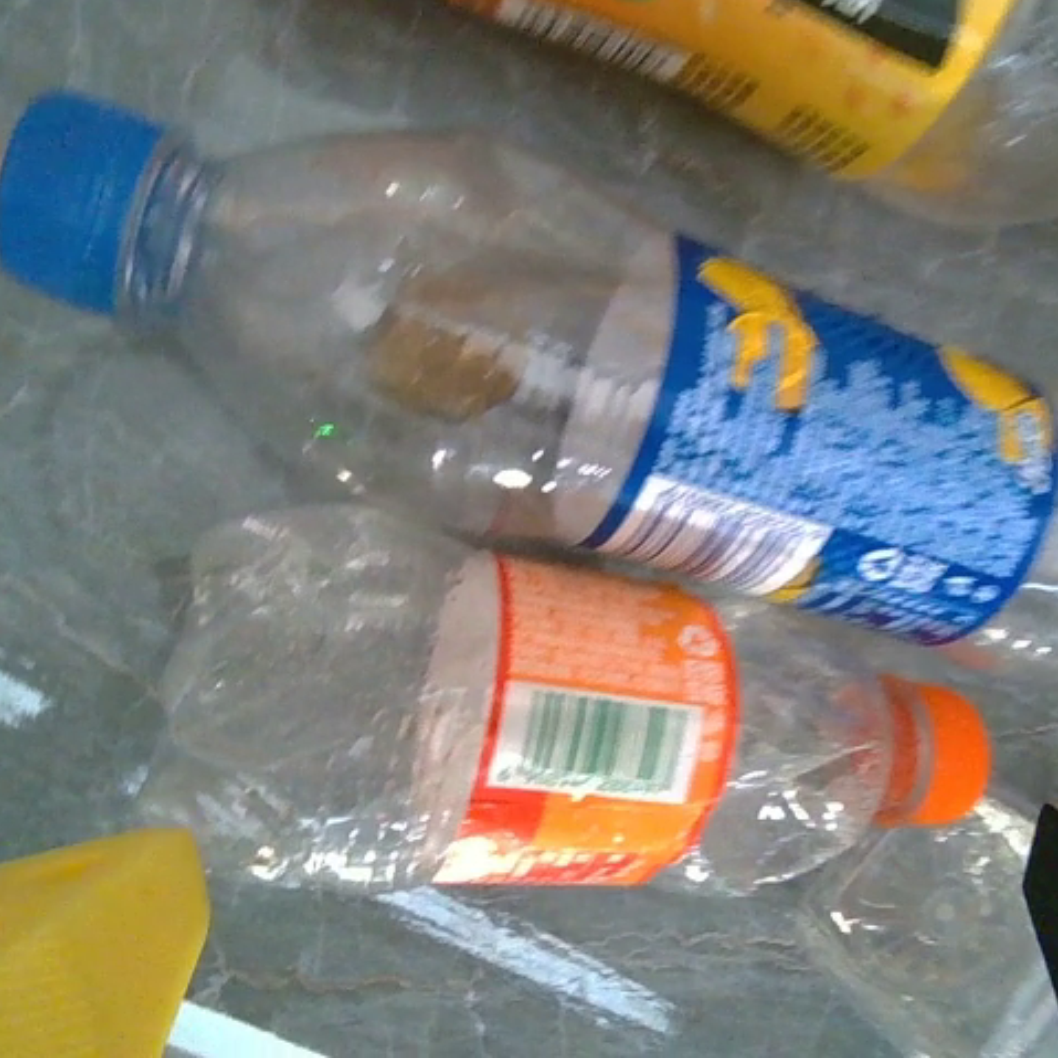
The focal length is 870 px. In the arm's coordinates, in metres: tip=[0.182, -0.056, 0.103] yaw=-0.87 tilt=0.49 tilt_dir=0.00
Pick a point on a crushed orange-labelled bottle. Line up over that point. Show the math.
Crushed orange-labelled bottle: pixel (590, 738)
Spot straight below the gripper: (529, 740)
Error right in the picture ~ 0.010 m
Error up in the picture ~ -0.001 m
Picture right, in the arm's axes = (cos(yaw), sin(yaw)) = (cos(-0.87), sin(-0.87)) = (0.645, -0.764)
Picture up, in the arm's axes = (-sin(yaw), cos(yaw)) = (0.764, 0.645)
Move = error right * picture right + error up * picture up = 0.010 * (0.645, -0.764) + (-0.001) * (0.764, 0.645) = (0.006, -0.008) m
New position = tip + move = (0.182, -0.056) + (0.006, -0.008) = (0.188, -0.064) m
Distance to move = sqrt(0.006**2 + (-0.008)**2) = 0.010 m
Already lined up (within 0.02 m)? 0.010 < 0.02, so yes
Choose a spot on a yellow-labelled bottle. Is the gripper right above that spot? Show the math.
Yellow-labelled bottle: pixel (789, 65)
Spot straight below the gripper: (529, 740)
Error right in the picture ~ 0.051 m
Error up in the picture ~ 0.109 m
Picture right, in the arm's axes = (cos(yaw), sin(yaw)) = (cos(-0.87), sin(-0.87)) = (0.645, -0.764)
Picture up, in the arm's axes = (-sin(yaw), cos(yaw)) = (0.764, 0.645)
Move = error right * picture right + error up * picture up = 0.051 * (0.645, -0.764) + 0.109 * (0.764, 0.645) = (0.116, 0.031) m
New position = tip + move = (0.182, -0.056) + (0.116, 0.031) = (0.298, -0.025) m
Distance to move = sqrt(0.116**2 + 0.031**2) = 0.120 m
Lined up (within 0.02 m)? 0.120 >= 0.02, so no
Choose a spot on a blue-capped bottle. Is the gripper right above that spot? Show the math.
Blue-capped bottle: pixel (833, 484)
Spot straight below the gripper: (529, 740)
Error right in the picture ~ 0.051 m
Error up in the picture ~ 0.038 m
Picture right, in the arm's axes = (cos(yaw), sin(yaw)) = (cos(-0.87), sin(-0.87)) = (0.645, -0.764)
Picture up, in the arm's axes = (-sin(yaw), cos(yaw)) = (0.764, 0.645)
Move = error right * picture right + error up * picture up = 0.051 * (0.645, -0.764) + 0.038 * (0.764, 0.645) = (0.062, -0.014) m
New position = tip + move = (0.182, -0.056) + (0.062, -0.014) = (0.244, -0.070) m
Distance to move = sqrt(0.062**2 + (-0.014)**2) = 0.064 m
Lined up (within 0.02 m)? 0.064 >= 0.02, so no
